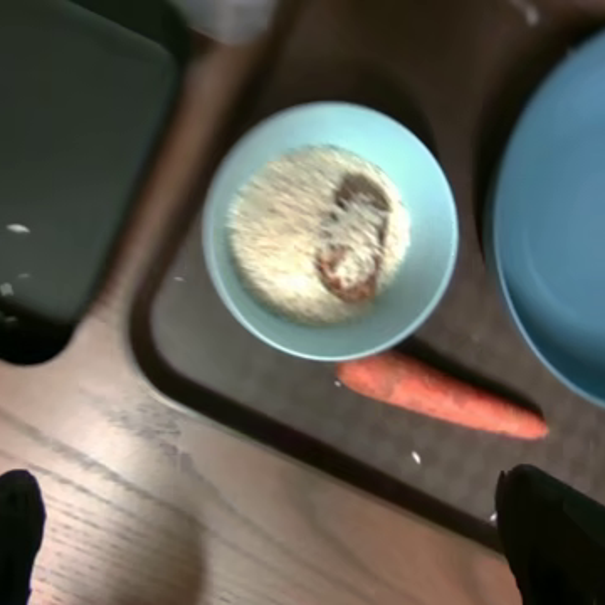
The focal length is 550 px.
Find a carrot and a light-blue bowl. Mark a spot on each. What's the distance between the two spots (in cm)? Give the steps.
Carrot: pixel (389, 377), depth ~ 28.4 cm
Light-blue bowl: pixel (340, 125), depth ~ 26.9 cm
Offset across the image ~ 12.9 cm
Depth offset = 28.4 - 26.9 = 1.5 cm
Distance = sqrt(offset across the image**2 + depth offset**2) = sqrt(12.9**2 + 1.5**2) = 13.0 cm
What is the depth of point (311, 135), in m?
0.276
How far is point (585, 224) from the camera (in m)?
0.315
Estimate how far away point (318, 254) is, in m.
0.281
